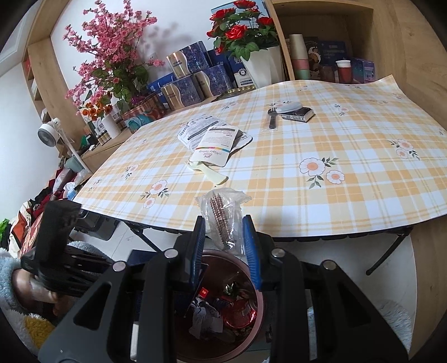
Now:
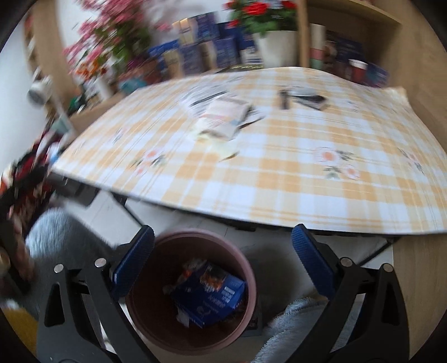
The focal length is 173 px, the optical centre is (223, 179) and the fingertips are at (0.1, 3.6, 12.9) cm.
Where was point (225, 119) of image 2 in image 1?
[216, 149]
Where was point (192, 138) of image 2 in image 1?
[190, 170]
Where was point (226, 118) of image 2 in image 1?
[217, 148]
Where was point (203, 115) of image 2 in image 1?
[198, 148]
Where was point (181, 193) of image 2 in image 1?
[182, 218]
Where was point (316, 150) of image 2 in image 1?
[300, 163]
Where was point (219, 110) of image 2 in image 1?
[210, 141]
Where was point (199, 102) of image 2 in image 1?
[196, 134]
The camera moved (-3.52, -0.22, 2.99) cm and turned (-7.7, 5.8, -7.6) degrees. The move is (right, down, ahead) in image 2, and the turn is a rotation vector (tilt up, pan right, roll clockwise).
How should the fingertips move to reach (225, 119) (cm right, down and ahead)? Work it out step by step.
Same point in image 1: (216, 149)
Lens distortion: small
With the camera's turn undone = (216, 149) rotated by (7.7, -5.8, 7.6) degrees = (204, 122)
Shift in x = 204 - 225 = -21 px
Pixels from centre = 204 - 223 = -19 px
Depth = (focal length * move right - pixels from centre * move ahead) / shift = (173 * (-3.52) - (-19) * 2.99) / (-21) = (-608.96 - (-56.81)) / (-21) = -552.15 / (-21) = 26.3 cm
Right of the camera ≈ 0.2 cm
Down from the camera ≈ -9.4 cm
Offset = (right, down, depth) - fingertips = (0.2, -9.4, 26.3) - (0.1, 3.6, 12.9) = (0.1, -13.0, 13.4) cm
Between the fingers? no
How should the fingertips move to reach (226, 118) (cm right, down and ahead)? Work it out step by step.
Same point in image 1: (217, 148)
Lens distortion: small
With the camera's turn undone = (217, 148) rotated by (7.7, -5.8, 7.6) degrees = (205, 121)
Shift in x = 205 - 226 = -21 px
Pixels from centre = 205 - 223 = -18 px
Depth = (focal length * move right - pixels from centre * move ahead) / shift = (173 * (-3.52) - (-18) * 2.99) / (-21) = (-608.96 - (-53.82)) / (-21) = -555.14 / (-21) = 26.4 cm
Right of the camera ≈ 0.4 cm
Down from the camera ≈ -9.8 cm
Offset = (right, down, depth) - fingertips = (0.4, -9.8, 26.4) - (0.1, 3.6, 12.9) = (0.3, -13.4, 13.5) cm
Between the fingers? no
